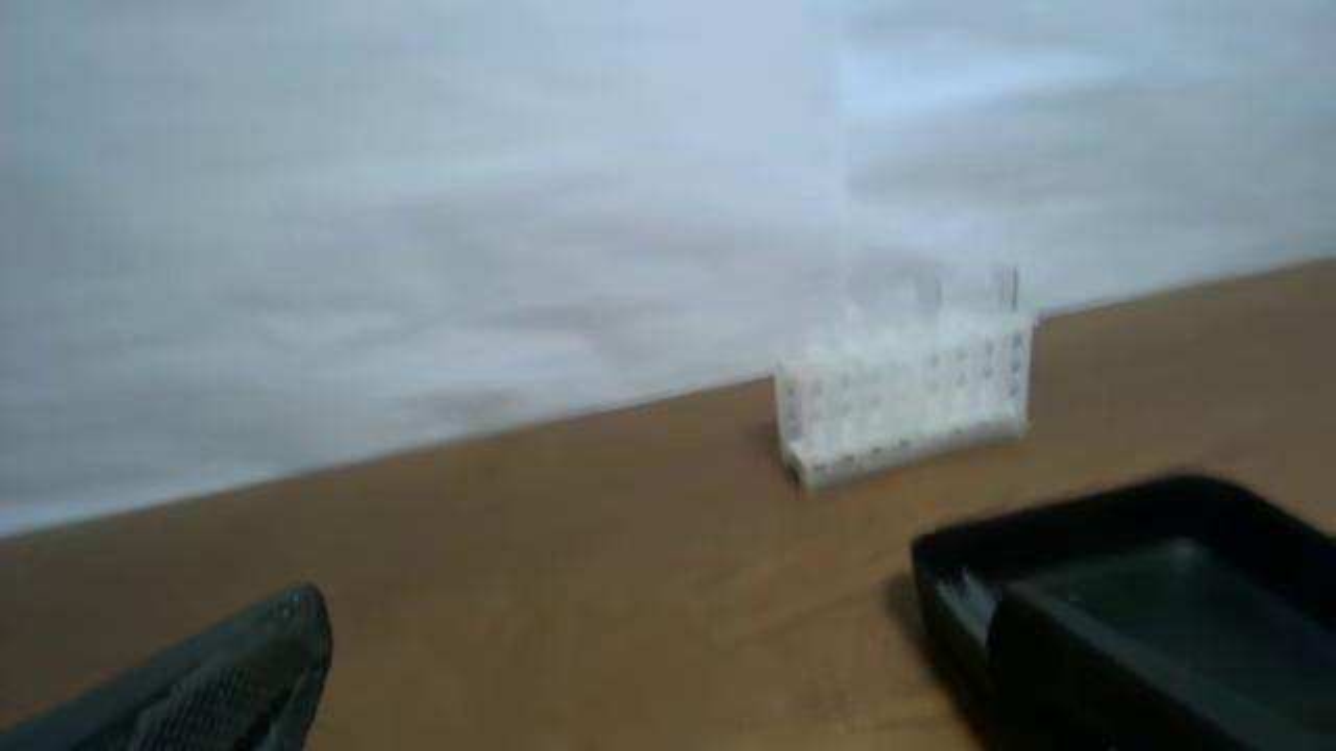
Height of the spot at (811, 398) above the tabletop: 0.071 m
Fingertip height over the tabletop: 0.212 m
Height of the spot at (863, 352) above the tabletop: 0.091 m
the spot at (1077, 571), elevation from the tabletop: 0.000 m
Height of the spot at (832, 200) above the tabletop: 0.158 m
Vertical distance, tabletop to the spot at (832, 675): 0.000 m
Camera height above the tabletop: 0.282 m
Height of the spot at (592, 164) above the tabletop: 0.226 m
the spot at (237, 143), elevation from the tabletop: 0.289 m
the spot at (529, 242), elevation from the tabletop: 0.171 m
